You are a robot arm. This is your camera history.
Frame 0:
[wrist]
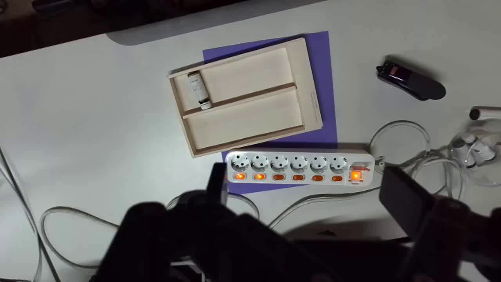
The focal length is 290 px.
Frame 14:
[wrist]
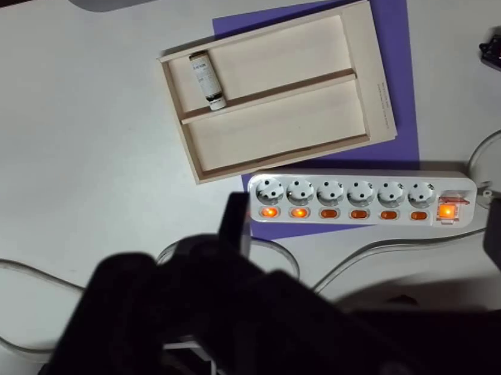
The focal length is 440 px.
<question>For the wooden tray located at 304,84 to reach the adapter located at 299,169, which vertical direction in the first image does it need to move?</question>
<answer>down</answer>
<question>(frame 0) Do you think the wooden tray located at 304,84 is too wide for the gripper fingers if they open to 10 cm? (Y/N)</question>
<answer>Y</answer>
